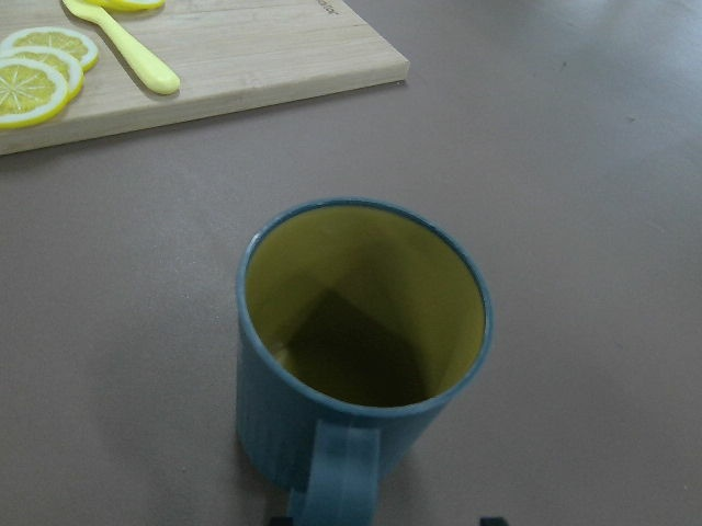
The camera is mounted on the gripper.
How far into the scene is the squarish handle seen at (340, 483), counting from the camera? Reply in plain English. Close to 14 cm.
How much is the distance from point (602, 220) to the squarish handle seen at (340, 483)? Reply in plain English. About 31 cm.
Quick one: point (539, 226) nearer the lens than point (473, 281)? No.
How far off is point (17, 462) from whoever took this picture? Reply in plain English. It's roughly 20 cm from the lens.
